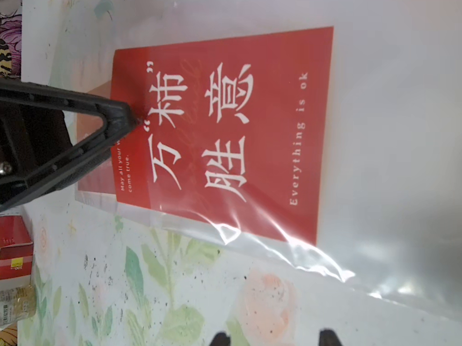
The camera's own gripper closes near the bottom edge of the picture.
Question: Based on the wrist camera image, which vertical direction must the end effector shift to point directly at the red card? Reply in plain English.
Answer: To point straight at the red card, the robot's hand shifts in its camera picture up.

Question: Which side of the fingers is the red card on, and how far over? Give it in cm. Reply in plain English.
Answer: The lateral shift required before the jaws line up with the red card is 3.0 centimeters left.

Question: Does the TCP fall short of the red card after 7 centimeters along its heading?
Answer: yes

